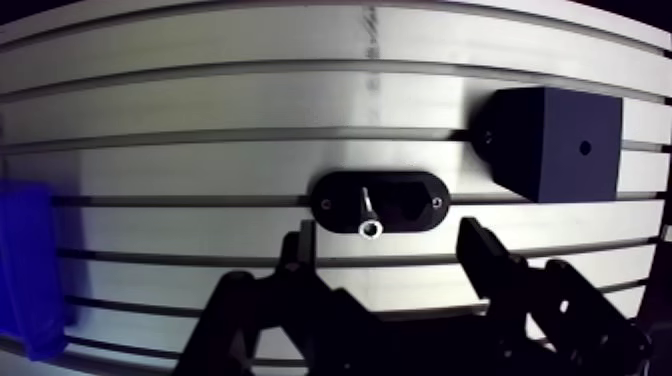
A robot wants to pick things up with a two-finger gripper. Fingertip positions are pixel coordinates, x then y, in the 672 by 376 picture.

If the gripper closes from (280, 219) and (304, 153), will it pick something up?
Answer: No

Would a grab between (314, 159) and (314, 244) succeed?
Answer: No

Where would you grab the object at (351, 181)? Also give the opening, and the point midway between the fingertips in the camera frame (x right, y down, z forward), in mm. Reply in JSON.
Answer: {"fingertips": [[372, 255], [377, 165]], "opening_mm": 65, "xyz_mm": [37, 14, 264]}

